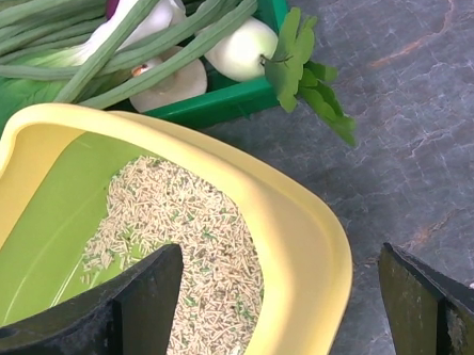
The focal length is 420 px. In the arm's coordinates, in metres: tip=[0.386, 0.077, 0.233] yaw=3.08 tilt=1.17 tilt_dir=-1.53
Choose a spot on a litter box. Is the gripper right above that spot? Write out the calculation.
Litter box: at (19, 232)
Where the gripper would land: (321, 281)
Gap right in the image ≈ -0.255 m
Gap up in the image ≈ 0.048 m
Image right, in the arm's axes = (cos(yaw), sin(yaw)) = (cos(3.08), sin(3.08)) = (-0.998, 0.062)
Image up, in the arm's axes = (-sin(yaw), cos(yaw)) = (-0.062, -0.998)
Move = gap right × image right + gap up × image up = -0.255 × (-0.998, 0.062) + 0.048 × (-0.062, -0.998) = (0.252, -0.064) m
Goal = tip + move = (0.386, 0.077) + (0.252, -0.064) = (0.638, 0.013) m
Length of the move = √(0.252² + (-0.064)²) = 0.260 m
Lined up (within 0.02 m)? 0.260 ≥ 0.02, so no
